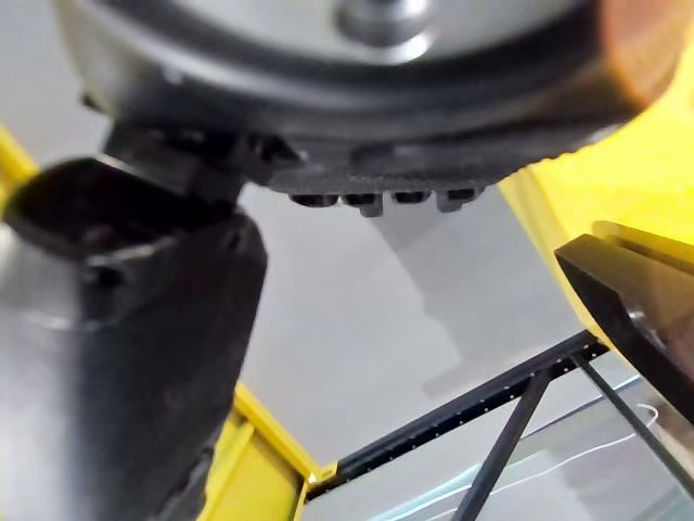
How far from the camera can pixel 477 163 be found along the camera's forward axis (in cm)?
6.4

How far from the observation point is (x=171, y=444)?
60mm

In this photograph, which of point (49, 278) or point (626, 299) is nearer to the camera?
point (49, 278)

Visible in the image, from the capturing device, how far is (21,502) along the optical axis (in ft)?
0.156

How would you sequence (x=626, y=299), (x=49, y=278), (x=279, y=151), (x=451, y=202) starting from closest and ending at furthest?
(x=49, y=278) < (x=279, y=151) < (x=451, y=202) < (x=626, y=299)

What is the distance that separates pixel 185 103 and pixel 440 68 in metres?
0.037

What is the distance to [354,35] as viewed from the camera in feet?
0.143

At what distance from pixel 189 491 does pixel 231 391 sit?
2.1cm

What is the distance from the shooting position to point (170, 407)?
0.190ft

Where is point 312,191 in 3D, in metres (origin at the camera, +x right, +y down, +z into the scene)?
(-0.011, -0.021, 0.089)

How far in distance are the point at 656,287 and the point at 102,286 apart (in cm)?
25.2

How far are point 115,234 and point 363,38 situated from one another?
41mm

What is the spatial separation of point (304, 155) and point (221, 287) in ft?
0.094

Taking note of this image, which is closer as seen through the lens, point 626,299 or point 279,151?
point 279,151

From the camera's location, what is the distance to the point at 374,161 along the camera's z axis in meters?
0.063

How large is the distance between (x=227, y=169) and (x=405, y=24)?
3.6cm

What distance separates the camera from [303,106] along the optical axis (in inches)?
1.89

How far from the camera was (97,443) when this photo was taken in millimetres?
47

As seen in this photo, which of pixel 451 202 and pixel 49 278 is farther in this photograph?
pixel 451 202

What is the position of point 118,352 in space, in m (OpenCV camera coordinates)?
(-0.032, 0.011, 0.045)

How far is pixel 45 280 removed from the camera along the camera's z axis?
3.9 cm

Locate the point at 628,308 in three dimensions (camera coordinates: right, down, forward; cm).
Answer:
(17.2, 2.5, 20.8)

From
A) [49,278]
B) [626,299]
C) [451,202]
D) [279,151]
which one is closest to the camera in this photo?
[49,278]
